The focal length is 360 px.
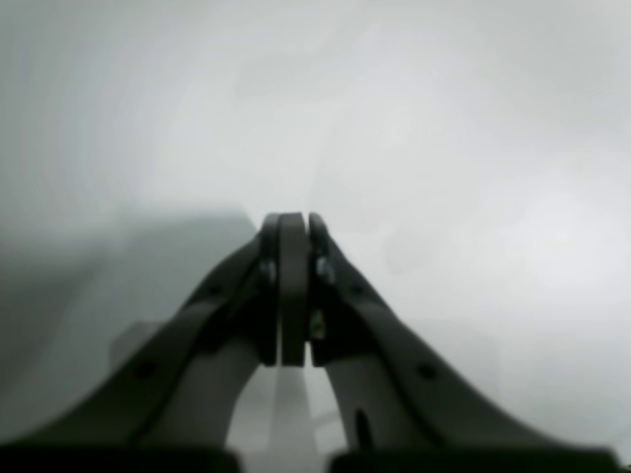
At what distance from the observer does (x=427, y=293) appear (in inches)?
5.35

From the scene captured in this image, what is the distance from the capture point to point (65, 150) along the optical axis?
137 millimetres

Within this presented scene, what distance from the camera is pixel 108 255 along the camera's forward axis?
0.454 feet

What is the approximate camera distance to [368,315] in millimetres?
77

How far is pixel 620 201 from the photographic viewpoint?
133 millimetres

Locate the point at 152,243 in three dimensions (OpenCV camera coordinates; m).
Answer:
(-0.065, 0.003, 0.138)

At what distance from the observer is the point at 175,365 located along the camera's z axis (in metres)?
0.061

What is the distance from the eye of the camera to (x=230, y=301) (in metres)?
0.079

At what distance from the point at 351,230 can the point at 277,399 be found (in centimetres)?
7.1

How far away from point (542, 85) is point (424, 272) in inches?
3.10

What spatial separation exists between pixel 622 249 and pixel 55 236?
0.216 metres

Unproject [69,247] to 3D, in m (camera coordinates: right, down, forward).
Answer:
(-0.101, 0.005, 0.139)

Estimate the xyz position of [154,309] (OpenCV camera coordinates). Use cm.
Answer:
(-6.4, 2.9, 13.8)

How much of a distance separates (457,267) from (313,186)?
0.061 meters

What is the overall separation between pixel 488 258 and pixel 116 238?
14.3 cm

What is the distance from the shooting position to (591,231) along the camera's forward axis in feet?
0.439

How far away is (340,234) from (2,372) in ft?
0.506

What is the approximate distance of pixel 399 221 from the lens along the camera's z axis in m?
0.136
